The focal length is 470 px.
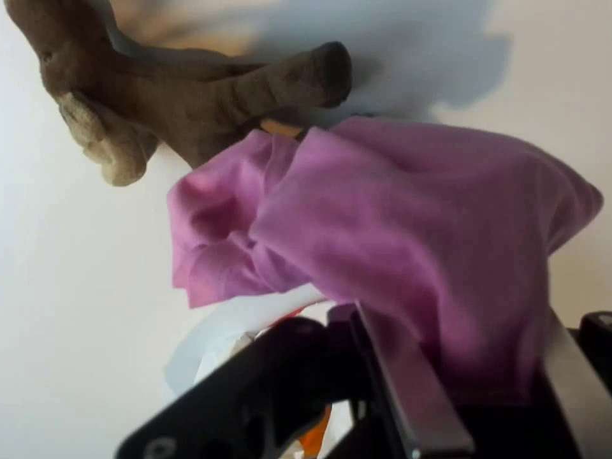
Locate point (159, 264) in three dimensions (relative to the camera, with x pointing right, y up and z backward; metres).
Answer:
(-0.124, -0.030, -0.402)

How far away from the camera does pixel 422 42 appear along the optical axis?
28.5 centimetres

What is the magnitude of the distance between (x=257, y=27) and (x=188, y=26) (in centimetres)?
4.2

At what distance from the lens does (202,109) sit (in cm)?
26.6

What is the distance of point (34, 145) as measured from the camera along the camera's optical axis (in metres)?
0.340

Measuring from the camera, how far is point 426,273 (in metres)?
0.112

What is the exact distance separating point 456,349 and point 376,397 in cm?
2.3

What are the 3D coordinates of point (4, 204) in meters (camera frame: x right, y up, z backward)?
(-0.233, 0.019, -0.370)

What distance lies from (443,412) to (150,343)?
1.414ft

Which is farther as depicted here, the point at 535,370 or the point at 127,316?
the point at 127,316

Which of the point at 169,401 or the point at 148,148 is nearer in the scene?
the point at 148,148

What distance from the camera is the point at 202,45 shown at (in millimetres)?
293

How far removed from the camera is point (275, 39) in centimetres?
28.9

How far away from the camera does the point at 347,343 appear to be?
0.121m

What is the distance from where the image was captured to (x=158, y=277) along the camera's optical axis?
0.411 metres

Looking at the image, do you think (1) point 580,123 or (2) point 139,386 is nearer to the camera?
(1) point 580,123

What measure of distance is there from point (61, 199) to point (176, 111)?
15.5 centimetres
